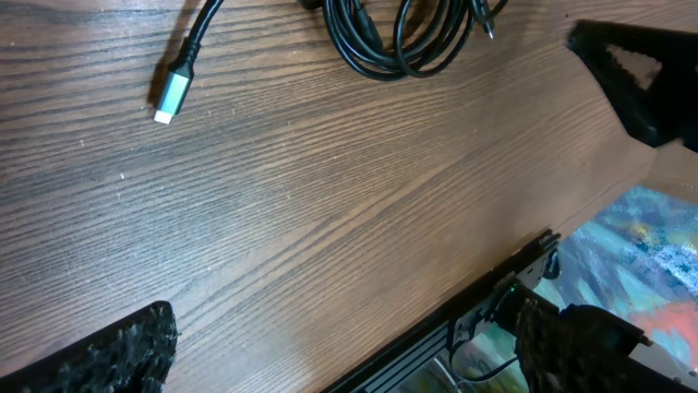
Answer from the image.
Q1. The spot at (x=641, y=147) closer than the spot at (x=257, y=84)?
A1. no

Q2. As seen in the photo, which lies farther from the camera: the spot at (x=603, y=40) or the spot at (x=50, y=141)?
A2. the spot at (x=603, y=40)

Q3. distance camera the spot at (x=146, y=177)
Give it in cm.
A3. 18.5 centimeters

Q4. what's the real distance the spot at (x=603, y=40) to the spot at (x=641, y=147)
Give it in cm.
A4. 59.6 centimeters

